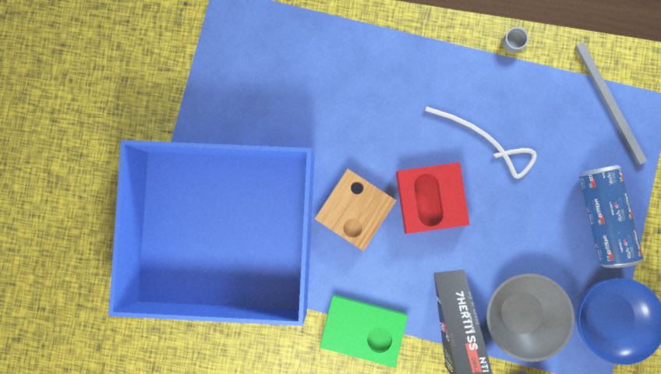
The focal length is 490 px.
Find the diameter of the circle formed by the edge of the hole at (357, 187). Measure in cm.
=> 1.9 cm
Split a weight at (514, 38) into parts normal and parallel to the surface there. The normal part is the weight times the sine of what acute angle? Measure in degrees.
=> 90 deg
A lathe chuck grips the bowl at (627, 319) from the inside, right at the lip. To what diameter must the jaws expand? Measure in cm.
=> 11.3 cm
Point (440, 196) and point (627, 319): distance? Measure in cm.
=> 31.3 cm
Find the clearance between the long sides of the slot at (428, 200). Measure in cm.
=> 3.5 cm
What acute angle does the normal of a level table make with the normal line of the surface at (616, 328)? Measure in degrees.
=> 0 deg
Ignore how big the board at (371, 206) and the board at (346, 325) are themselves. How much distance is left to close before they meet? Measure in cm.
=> 7.2 cm
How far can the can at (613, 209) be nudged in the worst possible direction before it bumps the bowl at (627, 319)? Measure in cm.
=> 1.5 cm
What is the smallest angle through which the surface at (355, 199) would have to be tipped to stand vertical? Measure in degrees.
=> 90 deg
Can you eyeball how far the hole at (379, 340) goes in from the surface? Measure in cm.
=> 1.3 cm
